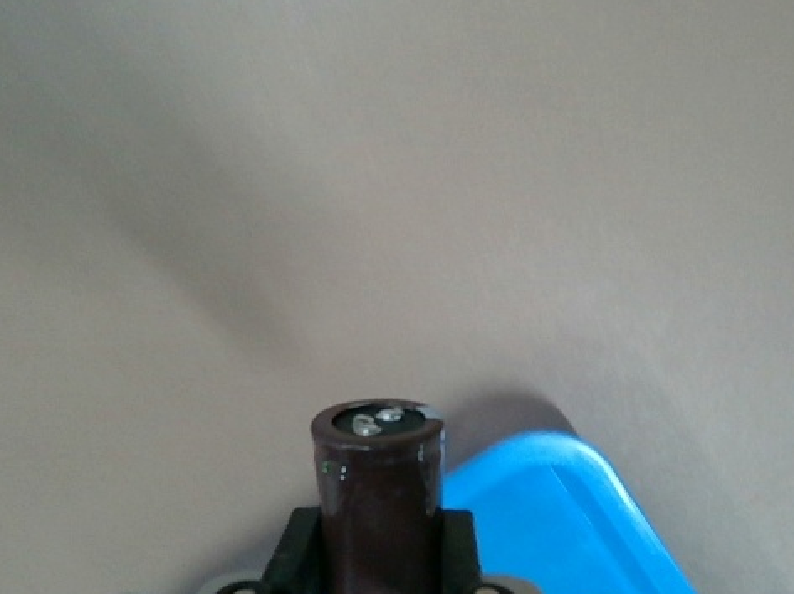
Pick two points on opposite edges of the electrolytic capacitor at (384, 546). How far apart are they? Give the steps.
Physical size ≈ 2.7 cm
Edges: (323, 546), (442, 546)
Size in pixels = 442 − 323 = 119 px
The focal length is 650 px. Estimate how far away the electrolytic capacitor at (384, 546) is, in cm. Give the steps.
Depth = focal length × physical size / size in pixels = 650 × 2.7 / 119 = 14.7 cm
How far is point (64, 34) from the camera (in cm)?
26.0
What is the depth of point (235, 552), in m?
0.318
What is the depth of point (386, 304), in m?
0.291
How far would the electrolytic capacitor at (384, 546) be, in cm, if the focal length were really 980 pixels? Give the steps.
Depth = focal length × physical size / size in pixels = 980 × 2.7 / 119 = 22.2 cm
